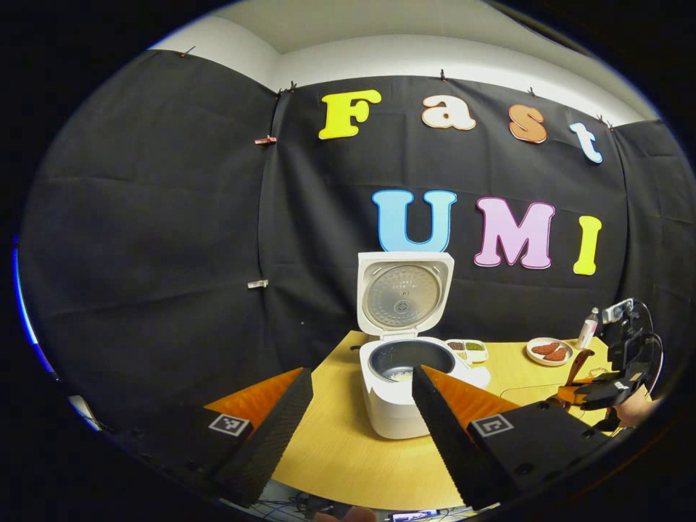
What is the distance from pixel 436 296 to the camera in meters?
0.562

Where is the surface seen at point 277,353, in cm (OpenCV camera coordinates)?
(-35.4, 51.3, 102.5)

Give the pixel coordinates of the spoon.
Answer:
[578,362]

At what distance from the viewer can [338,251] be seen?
0.959 metres

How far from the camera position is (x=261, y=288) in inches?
38.54

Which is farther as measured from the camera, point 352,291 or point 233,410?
point 352,291

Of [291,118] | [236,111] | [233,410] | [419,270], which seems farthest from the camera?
[291,118]

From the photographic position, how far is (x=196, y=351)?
640 mm

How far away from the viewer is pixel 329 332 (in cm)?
104.5

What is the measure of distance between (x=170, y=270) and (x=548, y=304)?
4.614 feet

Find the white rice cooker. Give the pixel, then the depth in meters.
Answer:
(394, 406), 0.303 meters

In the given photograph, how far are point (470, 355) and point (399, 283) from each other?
44.7cm

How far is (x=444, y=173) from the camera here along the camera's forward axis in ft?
2.607

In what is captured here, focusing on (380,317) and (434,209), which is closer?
(380,317)

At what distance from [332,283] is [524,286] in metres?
0.816

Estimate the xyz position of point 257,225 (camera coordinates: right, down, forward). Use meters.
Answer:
(-0.395, -0.177, 0.942)

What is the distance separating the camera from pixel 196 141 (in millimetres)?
595

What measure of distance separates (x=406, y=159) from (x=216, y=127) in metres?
0.774

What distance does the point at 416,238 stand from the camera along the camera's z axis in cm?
87.0
